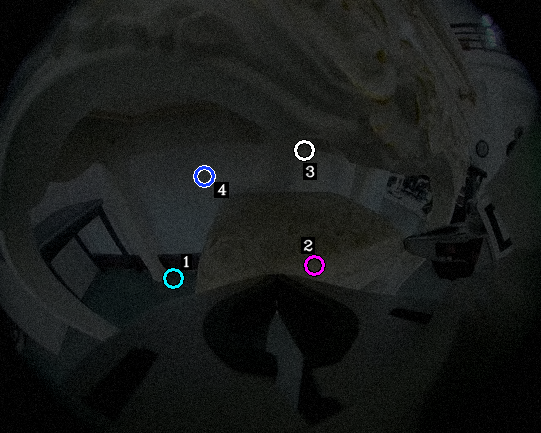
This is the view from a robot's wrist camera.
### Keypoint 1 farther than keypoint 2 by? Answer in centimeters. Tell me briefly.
Behind keypoint 2, at a greater camera distance, sits keypoint 1, by 33.5 centimeters.

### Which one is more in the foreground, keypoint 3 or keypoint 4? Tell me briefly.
In the comparison between keypoint 3 and keypoint 4, the closer to the camera is keypoint 4.

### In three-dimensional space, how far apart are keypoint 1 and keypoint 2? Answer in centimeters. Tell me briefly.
The distance from keypoint 1 to keypoint 2 is 64.2 centimeters.

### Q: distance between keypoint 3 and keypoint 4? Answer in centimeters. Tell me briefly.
The estimated distance from keypoint 4 to keypoint 3 is 38.0 centimeters.

